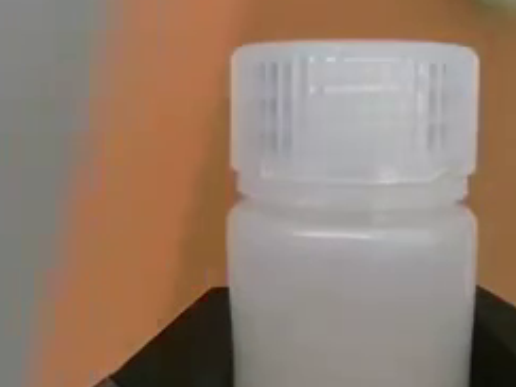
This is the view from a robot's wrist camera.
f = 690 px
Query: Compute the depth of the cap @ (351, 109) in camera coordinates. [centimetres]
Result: About 8 cm
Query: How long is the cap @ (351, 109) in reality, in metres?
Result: About 0.03 m
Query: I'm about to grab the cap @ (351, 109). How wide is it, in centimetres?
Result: About 2 cm
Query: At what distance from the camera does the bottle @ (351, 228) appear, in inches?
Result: About 3 in
